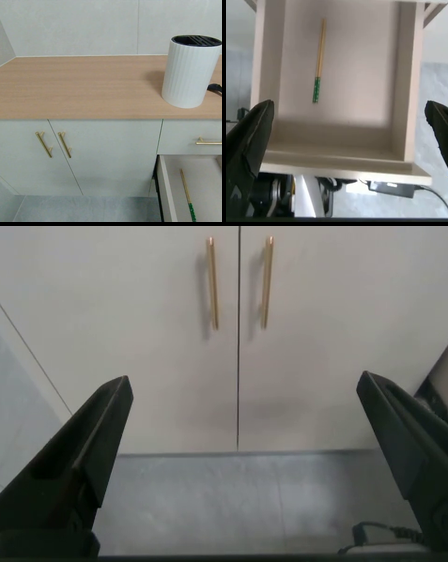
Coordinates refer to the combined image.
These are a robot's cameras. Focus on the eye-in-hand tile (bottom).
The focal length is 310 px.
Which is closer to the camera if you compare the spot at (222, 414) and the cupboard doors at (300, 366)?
the cupboard doors at (300, 366)
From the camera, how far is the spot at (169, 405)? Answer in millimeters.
approximately 680 millimeters
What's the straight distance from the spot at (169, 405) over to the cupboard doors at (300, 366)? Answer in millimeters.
approximately 293 millimeters
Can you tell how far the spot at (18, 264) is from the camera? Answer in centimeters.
approximately 42.9 centimeters
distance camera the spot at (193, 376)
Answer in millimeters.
approximately 615 millimeters
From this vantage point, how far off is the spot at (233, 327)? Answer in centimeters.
approximately 52.8 centimeters
